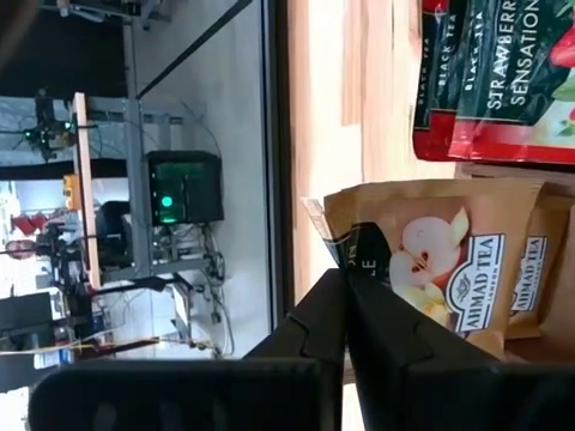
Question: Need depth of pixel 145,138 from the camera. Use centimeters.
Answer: 336 cm.

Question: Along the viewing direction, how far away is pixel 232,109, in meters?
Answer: 2.60 m.

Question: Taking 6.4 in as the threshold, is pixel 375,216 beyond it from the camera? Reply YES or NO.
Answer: NO.

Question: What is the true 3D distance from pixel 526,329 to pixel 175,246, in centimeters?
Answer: 326 cm.

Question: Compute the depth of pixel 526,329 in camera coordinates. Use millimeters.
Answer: 158 mm.

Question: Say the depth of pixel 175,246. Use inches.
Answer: 128 in.

